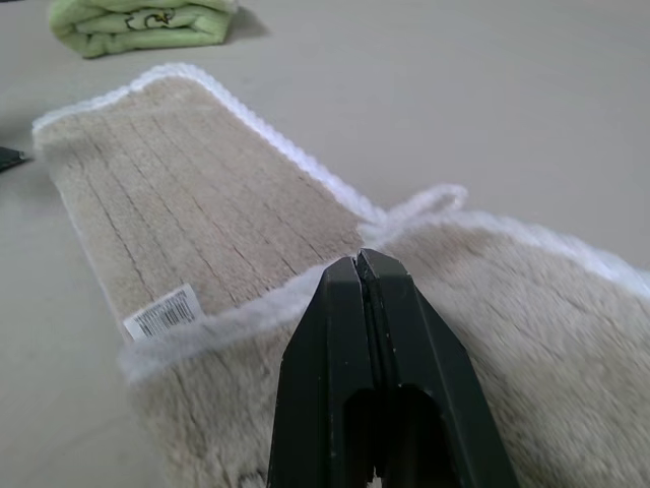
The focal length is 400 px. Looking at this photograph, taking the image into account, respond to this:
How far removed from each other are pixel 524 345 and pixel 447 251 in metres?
0.03

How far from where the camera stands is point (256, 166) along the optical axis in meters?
0.19

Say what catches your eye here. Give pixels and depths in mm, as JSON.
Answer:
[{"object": "barcode label", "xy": [163, 310], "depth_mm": 115}]

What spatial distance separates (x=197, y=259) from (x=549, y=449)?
0.346 feet

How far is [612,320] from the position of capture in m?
0.09

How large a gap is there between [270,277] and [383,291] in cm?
5.5

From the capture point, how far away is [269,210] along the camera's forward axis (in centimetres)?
15.0

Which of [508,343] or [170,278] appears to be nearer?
[508,343]

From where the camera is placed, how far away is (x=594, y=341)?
8.6 cm

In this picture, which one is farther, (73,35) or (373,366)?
(73,35)

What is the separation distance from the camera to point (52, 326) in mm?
140

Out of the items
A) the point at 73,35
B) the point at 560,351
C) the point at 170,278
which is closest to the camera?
the point at 560,351

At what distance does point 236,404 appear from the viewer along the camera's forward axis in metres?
0.08

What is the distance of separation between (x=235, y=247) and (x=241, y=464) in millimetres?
73

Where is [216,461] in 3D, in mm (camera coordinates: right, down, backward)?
(-20, 42, -76)

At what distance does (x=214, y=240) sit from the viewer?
0.454ft

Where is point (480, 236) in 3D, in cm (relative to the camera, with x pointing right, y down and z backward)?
(4.6, -0.1, -11.4)

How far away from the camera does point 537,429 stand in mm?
75
